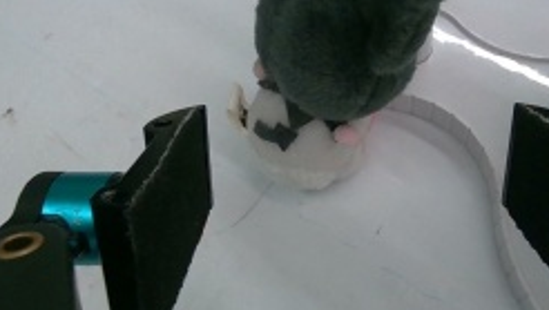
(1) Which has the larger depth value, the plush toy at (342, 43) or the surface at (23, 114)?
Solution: Probably the surface at (23, 114).
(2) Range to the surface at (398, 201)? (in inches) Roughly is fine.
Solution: Close to 9 in.
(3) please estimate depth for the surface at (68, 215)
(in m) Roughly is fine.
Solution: 0.08 m from the camera.
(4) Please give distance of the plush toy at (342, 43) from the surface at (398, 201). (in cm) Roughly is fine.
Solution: 9 cm or so.
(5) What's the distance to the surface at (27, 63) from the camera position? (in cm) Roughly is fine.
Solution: It's about 31 cm away.
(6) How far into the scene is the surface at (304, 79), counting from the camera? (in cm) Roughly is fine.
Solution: It's roughly 16 cm from the lens.
